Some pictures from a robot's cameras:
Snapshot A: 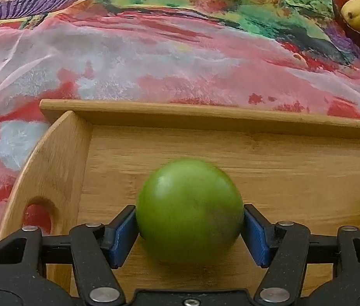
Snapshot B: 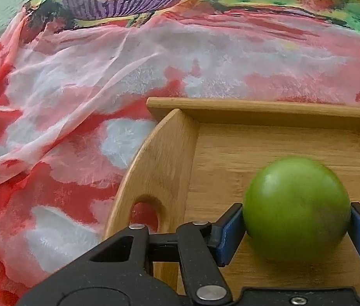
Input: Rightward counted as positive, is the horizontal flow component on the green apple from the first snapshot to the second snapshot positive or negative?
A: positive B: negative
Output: A
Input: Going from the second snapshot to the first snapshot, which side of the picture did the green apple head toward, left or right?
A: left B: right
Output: A
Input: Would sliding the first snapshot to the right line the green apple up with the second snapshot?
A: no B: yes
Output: B
